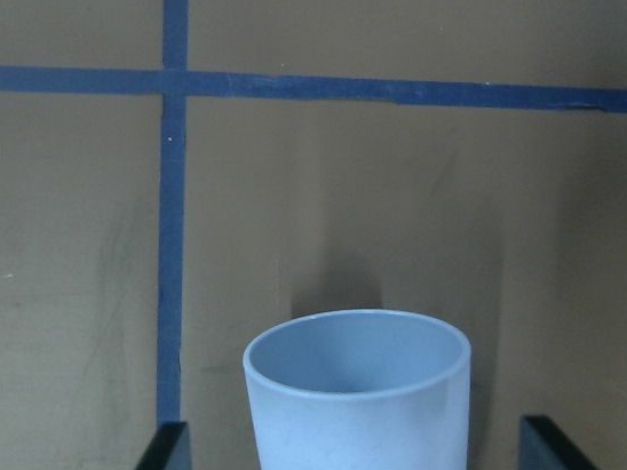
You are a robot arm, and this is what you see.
From this vantage point, how far off is the spot at pixel x=184, y=183?
(A) 17.4 inches
(B) 8.6 inches
Answer:
(B)
At what distance from the camera does the cup at x=357, y=421 appear?
(A) 9.2 inches
(B) 6.0 inches
Answer:
(B)
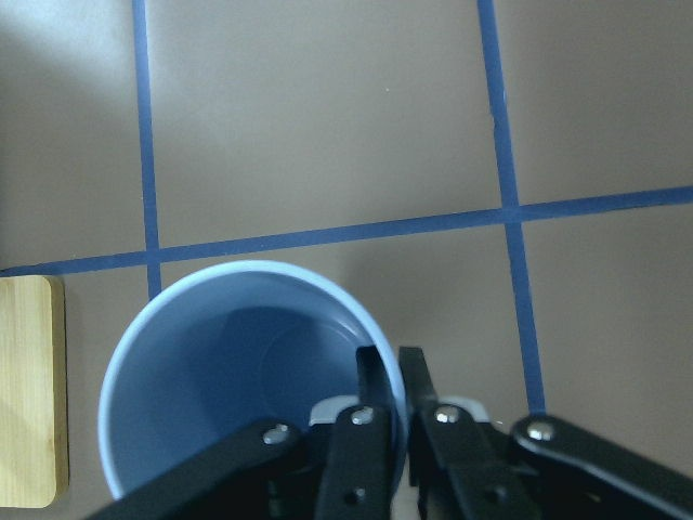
From this vantage point, how far off is the spot at pixel x=282, y=92?
(A) 7.3 inches
(B) 4.0 inches
(C) 13.1 inches
(D) 2.2 inches
Answer:
(C)
At what distance from the camera does the spot at pixel x=394, y=289 appear?
(A) 12.3 inches
(B) 49.4 inches
(C) 31.1 inches
(D) 19.6 inches
Answer:
(A)
